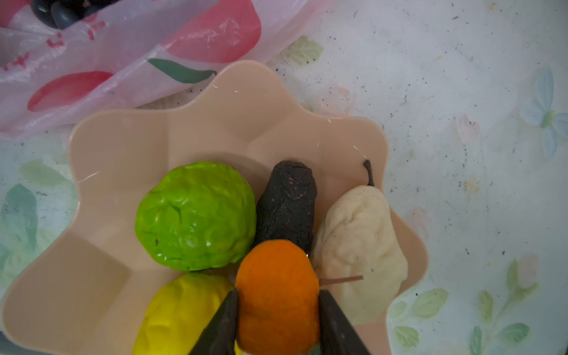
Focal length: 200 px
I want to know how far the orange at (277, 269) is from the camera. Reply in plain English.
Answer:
Along the camera's viewing axis, the orange at (277, 269) is 0.087 m out.
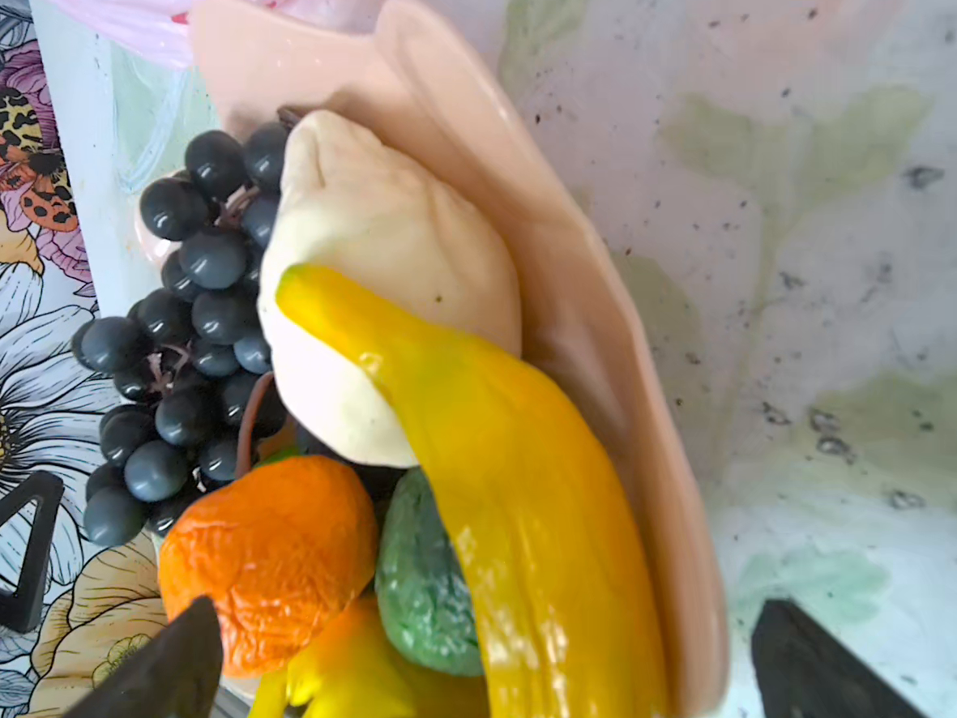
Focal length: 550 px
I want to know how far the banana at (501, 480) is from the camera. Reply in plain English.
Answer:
Along the camera's viewing axis, the banana at (501, 480) is 0.090 m out.
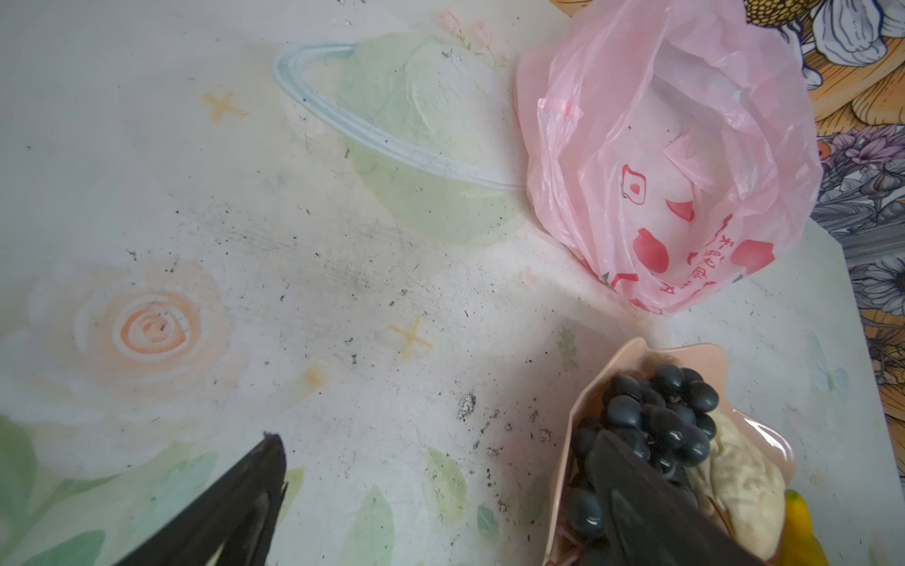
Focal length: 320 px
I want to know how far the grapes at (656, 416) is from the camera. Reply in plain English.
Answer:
Along the camera's viewing axis, the grapes at (656, 416) is 0.197 m out.
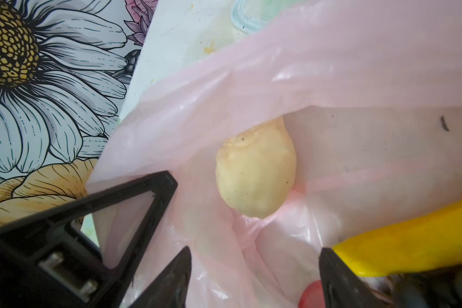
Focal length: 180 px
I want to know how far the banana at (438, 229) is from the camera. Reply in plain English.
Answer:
Along the camera's viewing axis, the banana at (438, 229) is 0.106 m out.
